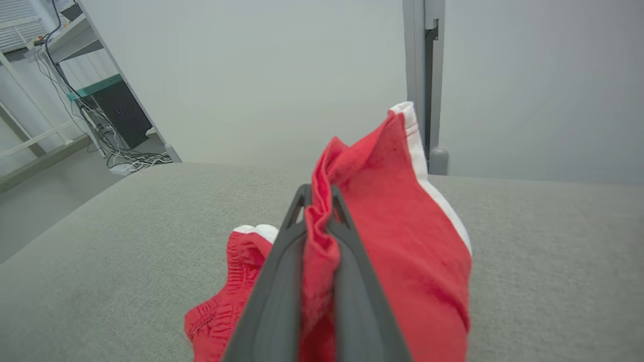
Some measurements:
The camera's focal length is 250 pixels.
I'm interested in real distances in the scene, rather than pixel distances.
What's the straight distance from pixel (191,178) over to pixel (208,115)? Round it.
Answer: Approximately 46 centimetres
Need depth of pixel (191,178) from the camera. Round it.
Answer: Approximately 46 centimetres
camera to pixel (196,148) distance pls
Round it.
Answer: Approximately 101 centimetres
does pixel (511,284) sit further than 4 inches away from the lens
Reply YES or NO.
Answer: YES
